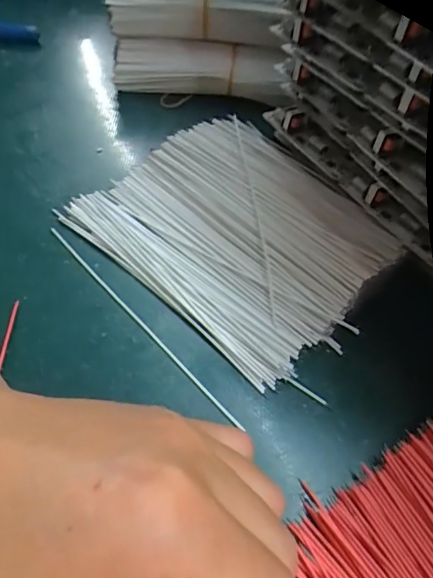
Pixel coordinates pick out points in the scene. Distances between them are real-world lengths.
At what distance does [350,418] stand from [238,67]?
8.76 inches

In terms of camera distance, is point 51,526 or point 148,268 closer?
point 51,526

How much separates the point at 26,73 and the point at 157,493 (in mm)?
315

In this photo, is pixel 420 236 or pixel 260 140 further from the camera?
pixel 260 140

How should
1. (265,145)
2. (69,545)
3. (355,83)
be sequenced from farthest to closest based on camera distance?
(265,145)
(355,83)
(69,545)

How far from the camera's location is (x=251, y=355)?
0.666 ft

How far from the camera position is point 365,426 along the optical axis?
0.186 metres

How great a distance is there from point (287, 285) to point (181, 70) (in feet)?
0.561

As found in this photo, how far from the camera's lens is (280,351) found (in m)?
0.204

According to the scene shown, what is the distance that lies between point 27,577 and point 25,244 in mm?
171

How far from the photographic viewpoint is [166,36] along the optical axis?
11.67 inches

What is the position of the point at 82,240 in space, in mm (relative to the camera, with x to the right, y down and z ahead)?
(-68, -25, 236)

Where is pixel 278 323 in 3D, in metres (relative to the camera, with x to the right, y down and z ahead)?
(0.029, 0.016, 0.213)

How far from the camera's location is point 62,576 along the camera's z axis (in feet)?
0.312

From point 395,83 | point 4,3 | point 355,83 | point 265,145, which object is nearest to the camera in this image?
point 395,83

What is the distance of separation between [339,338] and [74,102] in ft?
0.737

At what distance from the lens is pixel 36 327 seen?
0.205 metres

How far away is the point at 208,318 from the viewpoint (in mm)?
214

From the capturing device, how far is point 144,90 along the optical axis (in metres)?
0.310

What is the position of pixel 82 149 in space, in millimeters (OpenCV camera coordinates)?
(-80, -83, 275)

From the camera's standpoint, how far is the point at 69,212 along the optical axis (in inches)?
9.57
